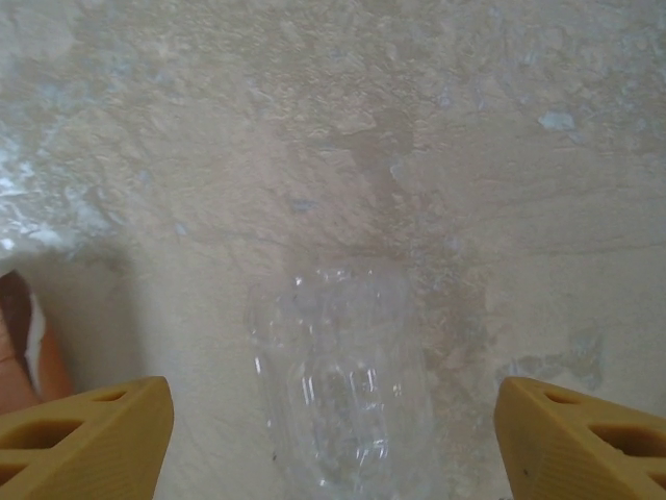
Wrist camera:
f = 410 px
**The spot at (x=157, y=426) further away than the spot at (x=122, y=217)?**
No

**What's the 3D distance the spot at (x=287, y=448) to the spot at (x=651, y=297), in meters? Roughly is fine.**
0.19m

**Along the viewing direction, how far away is the spot at (x=77, y=442), in meters? Roughly is fine.**
0.06m

